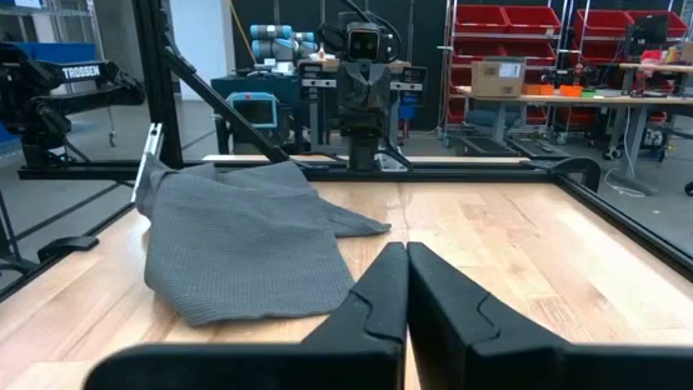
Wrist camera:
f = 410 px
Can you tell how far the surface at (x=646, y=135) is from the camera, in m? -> 3.9
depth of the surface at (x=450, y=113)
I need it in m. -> 4.4
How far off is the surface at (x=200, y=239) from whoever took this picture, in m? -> 0.4
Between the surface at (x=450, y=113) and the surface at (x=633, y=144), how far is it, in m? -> 1.8
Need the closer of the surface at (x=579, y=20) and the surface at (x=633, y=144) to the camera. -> surface at (x=633, y=144)
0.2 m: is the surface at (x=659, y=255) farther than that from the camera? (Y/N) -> Y
